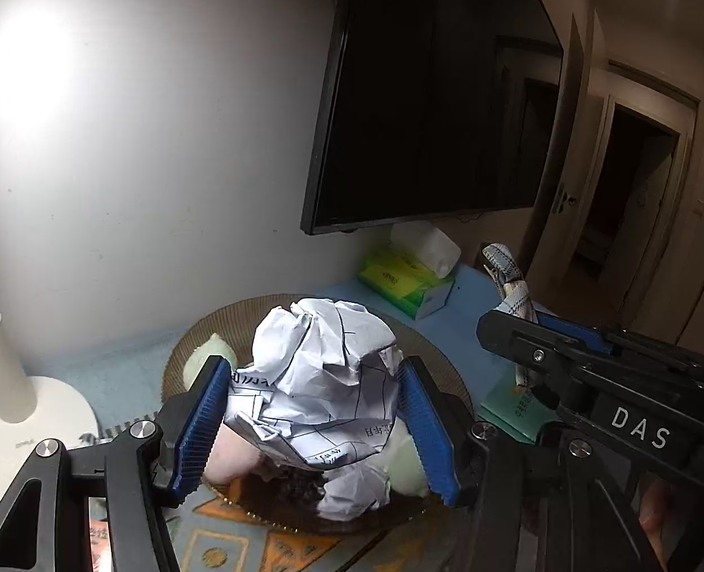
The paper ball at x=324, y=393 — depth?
10.0 centimetres.
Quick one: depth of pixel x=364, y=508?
Around 20.5 centimetres.
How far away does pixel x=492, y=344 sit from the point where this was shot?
It's 14.8 centimetres away.
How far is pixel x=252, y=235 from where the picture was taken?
Roughly 40.4 centimetres from the viewpoint.
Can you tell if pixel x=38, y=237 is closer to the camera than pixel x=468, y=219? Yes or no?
Yes
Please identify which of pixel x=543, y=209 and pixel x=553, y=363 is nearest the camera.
Looks like pixel x=553, y=363.
